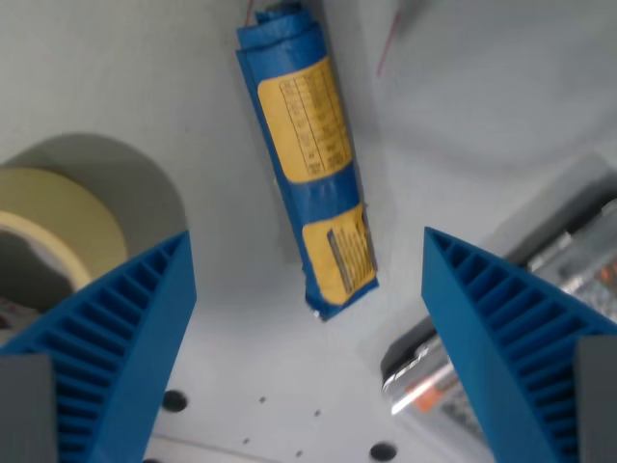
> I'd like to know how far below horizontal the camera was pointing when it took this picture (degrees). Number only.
64
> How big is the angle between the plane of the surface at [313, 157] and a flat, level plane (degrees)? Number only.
2
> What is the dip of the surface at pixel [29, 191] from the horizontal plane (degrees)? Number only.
88
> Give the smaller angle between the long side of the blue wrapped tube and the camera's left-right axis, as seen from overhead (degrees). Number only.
76
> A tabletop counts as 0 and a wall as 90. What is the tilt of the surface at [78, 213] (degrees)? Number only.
89
